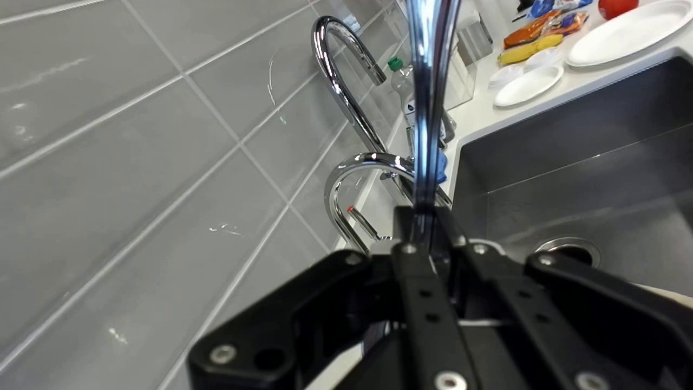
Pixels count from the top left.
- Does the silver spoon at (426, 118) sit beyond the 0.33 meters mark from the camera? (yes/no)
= no
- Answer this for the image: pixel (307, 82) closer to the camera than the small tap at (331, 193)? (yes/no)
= no
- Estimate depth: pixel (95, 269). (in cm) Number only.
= 33.7
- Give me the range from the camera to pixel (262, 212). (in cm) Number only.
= 50.4
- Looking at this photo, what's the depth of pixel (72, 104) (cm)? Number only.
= 36.0
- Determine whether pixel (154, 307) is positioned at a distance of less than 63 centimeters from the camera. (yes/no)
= yes
